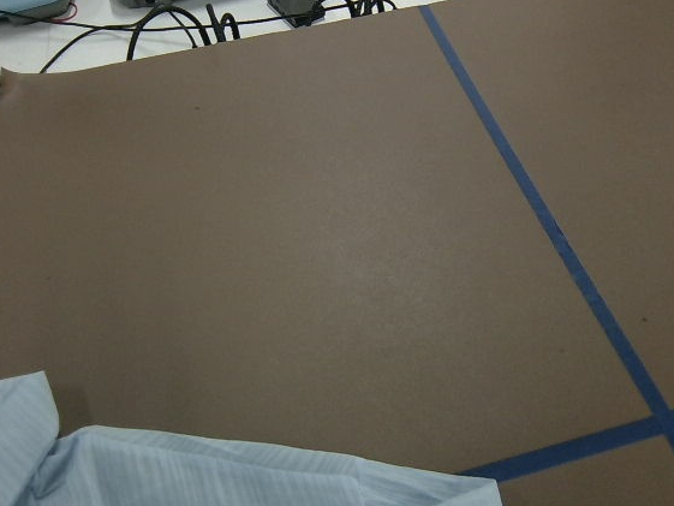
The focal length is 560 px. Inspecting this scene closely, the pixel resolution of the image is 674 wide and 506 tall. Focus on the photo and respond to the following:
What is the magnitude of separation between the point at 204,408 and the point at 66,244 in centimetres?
15.8

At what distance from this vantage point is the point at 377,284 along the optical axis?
0.346m

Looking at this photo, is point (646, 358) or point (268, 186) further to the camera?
point (268, 186)

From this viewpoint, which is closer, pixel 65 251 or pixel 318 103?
pixel 65 251

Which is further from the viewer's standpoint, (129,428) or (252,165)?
(252,165)

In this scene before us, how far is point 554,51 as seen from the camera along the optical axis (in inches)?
18.54

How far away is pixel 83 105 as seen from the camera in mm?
455

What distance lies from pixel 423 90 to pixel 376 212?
0.430ft

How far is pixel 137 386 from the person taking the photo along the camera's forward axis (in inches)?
12.35

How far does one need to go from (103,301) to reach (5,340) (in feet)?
0.199

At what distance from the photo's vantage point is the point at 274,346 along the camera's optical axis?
32.3 centimetres

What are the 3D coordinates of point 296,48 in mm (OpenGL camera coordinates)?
(-35, 178, -487)

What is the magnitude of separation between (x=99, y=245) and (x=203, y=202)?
7.5 centimetres

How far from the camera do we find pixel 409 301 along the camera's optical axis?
33.7 cm

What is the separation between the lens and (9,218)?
0.390 m

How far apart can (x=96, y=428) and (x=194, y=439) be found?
0.055 m

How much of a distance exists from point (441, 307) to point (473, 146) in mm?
141

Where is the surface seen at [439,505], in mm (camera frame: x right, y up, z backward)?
(46, -114, -248)

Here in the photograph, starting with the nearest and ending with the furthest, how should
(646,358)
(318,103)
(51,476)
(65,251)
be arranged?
(51,476)
(646,358)
(65,251)
(318,103)

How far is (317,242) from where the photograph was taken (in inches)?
14.42

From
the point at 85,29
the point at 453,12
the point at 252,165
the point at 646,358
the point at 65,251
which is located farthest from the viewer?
the point at 85,29

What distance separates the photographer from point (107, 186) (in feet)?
1.322

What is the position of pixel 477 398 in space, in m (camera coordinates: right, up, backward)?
(0.076, -0.079, -0.300)
